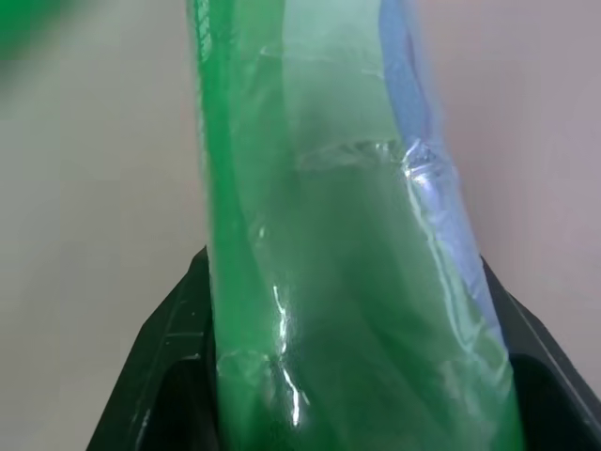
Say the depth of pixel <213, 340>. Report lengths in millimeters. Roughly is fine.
Looks like 63 millimetres.
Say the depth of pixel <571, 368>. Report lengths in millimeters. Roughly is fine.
Depth: 62 millimetres.
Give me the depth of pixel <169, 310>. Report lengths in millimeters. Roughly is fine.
I'd say 68 millimetres.
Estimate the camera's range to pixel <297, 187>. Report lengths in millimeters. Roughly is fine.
Estimated at 62 millimetres.
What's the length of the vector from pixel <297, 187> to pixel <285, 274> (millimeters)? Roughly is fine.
Best guess: 15 millimetres.
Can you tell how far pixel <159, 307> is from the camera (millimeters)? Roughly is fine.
I'd say 69 millimetres.
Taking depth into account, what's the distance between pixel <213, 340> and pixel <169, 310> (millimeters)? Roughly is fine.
Roughly 11 millimetres in a straight line.
